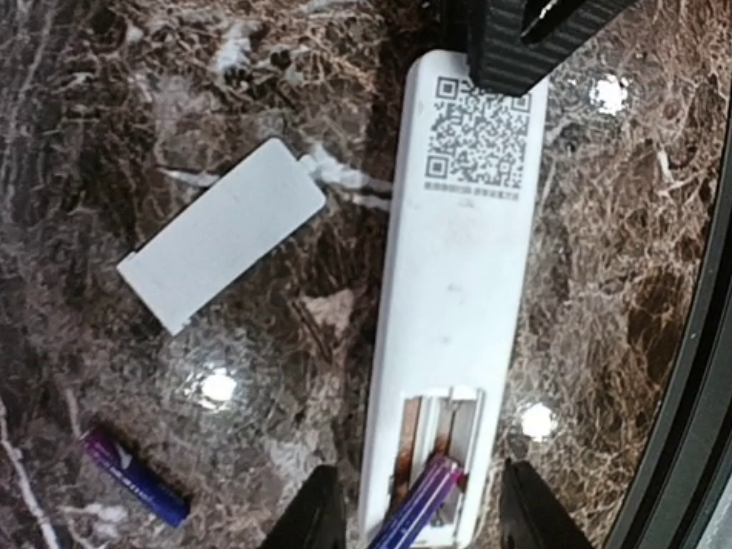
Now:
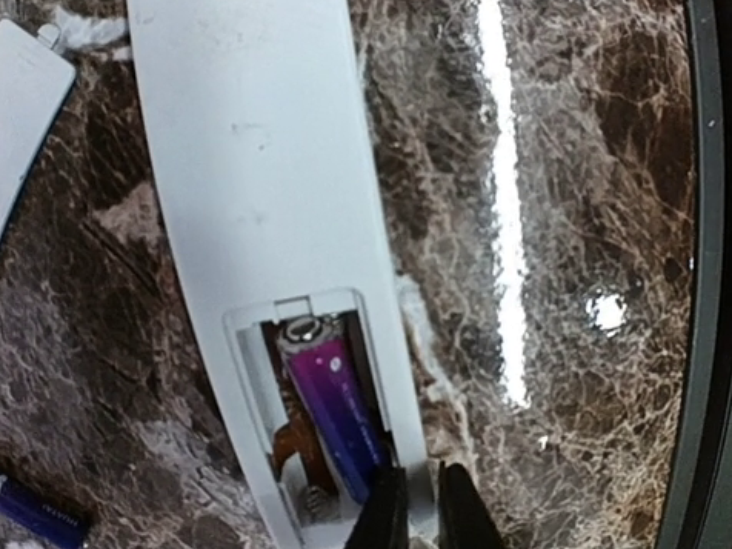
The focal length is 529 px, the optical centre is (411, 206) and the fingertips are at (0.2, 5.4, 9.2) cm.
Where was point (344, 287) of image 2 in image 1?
[476, 387]
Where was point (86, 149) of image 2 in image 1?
[313, 254]
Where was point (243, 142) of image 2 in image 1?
[452, 296]
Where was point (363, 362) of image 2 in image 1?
[465, 430]
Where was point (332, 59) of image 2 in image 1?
[516, 270]
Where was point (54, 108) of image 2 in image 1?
[302, 221]
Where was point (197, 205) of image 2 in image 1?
[414, 323]
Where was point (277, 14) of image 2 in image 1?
[494, 229]
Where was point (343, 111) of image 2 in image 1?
[512, 301]
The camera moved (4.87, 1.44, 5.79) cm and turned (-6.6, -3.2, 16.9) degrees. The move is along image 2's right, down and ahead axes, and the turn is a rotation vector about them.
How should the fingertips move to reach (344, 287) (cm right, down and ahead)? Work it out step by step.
Same point in image 1: (476, 387)
Lens distortion: small
Corrected for the turn = (476, 387) rotated by (6.6, 3.2, -16.9) degrees = (544, 293)
Disparity in x = 544 − 344 = 200 px
Pixels from centre = 544 − 411 = 133 px
Depth = (focal length × move right − pixels from centre × move ahead) ÷ disparity = (529 × 4.87 − 133 × 5.79) ÷ 200 = (2576.23 − 770.07) ÷ 200 = 1806.16 ÷ 200 = 9.0 cm
Right of the camera = (x − centre x) × depth ÷ focal length = (344 − 411) × 9.0 ÷ 529 = -1.1 cm
Down from the camera = (y − centre y) × depth ÷ focal length = (287 − 206) × 9.0 ÷ 529 = 1.4 cm
Offset = (right, down, depth) − fingertips = (-1.1, 1.4, 9.0) − (0.2, 5.4, 9.2) = (-1.3, -4.0, -0.2) cm
Between the fingers? no
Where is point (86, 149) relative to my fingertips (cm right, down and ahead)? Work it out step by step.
Same point in image 1: (313, 254)
Lens distortion: too large to triangulate
Depth by eye ≈ 9.3 cm
Right of the camera ≈ -6.6 cm
Down from the camera ≈ -1.1 cm
Offset = (right, down, depth) − fingertips = (-6.6, -1.1, 9.3) − (0.2, 5.4, 9.2) = (-6.8, -6.5, 0.1) cm
Between the fingers? no
